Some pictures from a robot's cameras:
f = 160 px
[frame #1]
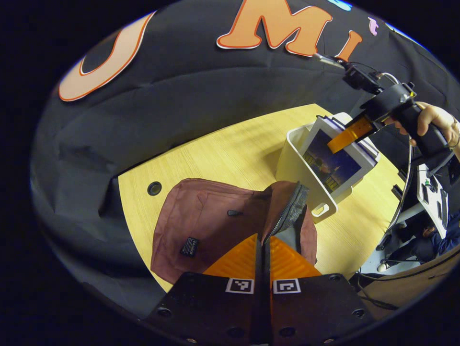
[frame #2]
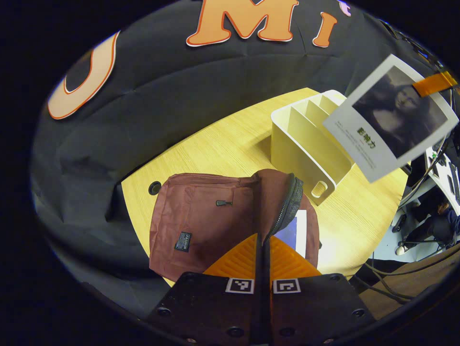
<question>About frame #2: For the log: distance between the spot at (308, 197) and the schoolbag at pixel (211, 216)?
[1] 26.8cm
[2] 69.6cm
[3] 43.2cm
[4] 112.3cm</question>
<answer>1</answer>
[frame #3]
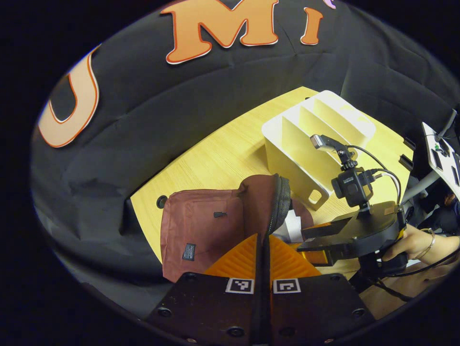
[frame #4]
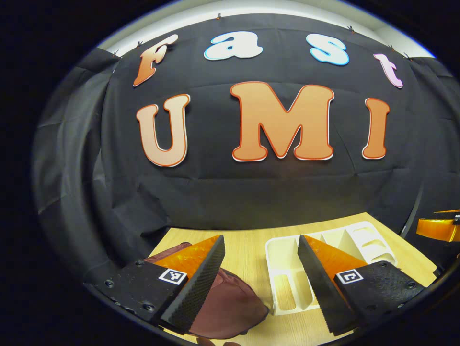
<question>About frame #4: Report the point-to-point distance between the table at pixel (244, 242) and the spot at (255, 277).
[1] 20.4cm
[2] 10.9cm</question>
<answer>1</answer>
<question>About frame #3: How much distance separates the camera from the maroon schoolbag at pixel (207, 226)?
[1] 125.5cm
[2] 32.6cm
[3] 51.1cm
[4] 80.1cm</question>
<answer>2</answer>
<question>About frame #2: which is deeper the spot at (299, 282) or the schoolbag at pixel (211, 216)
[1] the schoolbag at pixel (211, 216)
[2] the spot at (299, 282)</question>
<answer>1</answer>
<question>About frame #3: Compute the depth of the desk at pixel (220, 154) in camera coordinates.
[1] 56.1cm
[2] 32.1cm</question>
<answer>1</answer>
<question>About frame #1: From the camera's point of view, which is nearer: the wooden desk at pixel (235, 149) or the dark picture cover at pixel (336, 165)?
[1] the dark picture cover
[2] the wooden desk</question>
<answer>1</answer>
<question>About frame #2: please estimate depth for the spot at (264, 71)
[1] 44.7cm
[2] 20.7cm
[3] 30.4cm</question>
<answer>1</answer>
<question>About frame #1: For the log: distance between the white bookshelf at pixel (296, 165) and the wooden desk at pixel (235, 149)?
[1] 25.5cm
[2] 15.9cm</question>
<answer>1</answer>
